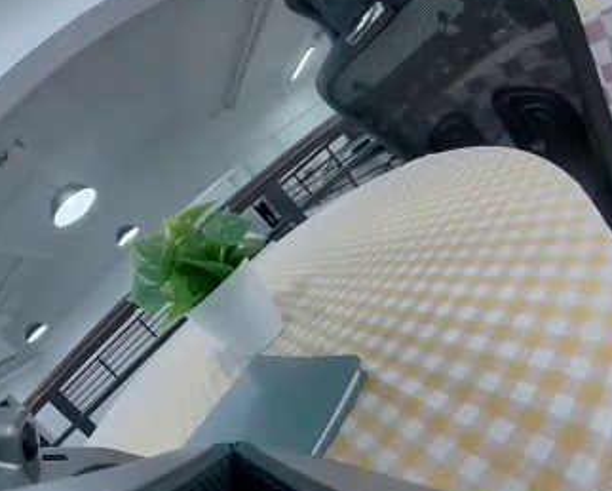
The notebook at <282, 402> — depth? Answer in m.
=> About 0.197 m
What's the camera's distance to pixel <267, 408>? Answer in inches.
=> About 7.9 in
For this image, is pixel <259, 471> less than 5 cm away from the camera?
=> No
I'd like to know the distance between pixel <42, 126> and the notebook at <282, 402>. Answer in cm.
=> About 374.1 cm
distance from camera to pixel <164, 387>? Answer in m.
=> About 0.432 m
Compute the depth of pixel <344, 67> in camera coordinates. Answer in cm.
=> About 51.2 cm
